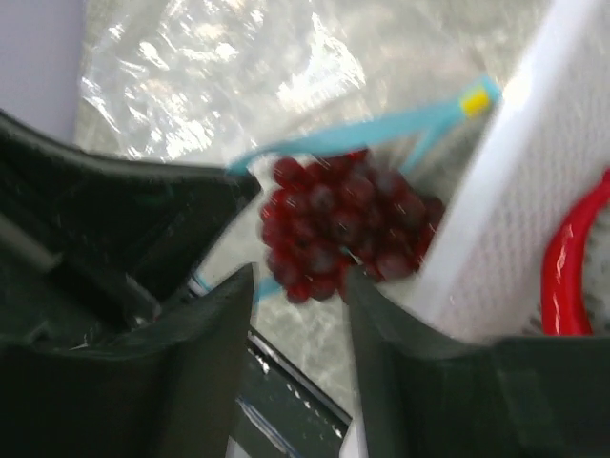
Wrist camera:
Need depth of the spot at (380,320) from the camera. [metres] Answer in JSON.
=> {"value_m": 0.089}
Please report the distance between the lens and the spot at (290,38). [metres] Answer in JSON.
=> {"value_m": 0.317}
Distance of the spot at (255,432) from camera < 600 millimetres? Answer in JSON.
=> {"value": true}
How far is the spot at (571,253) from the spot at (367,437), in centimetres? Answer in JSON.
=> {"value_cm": 16.8}
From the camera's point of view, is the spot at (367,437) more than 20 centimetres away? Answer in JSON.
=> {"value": false}
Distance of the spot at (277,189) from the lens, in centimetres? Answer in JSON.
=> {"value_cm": 25.0}
